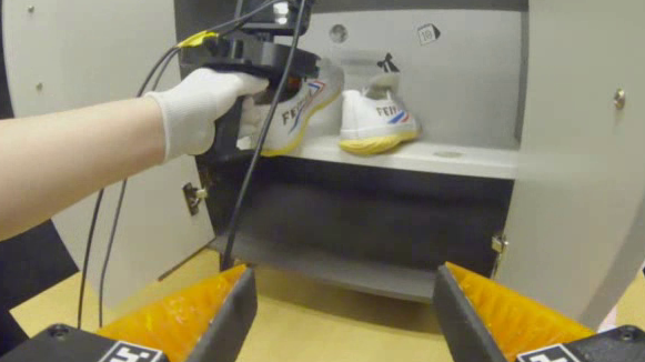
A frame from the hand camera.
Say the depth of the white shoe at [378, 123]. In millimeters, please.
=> Maybe 379 millimeters.
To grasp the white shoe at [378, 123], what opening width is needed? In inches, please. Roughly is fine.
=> roughly 3 inches
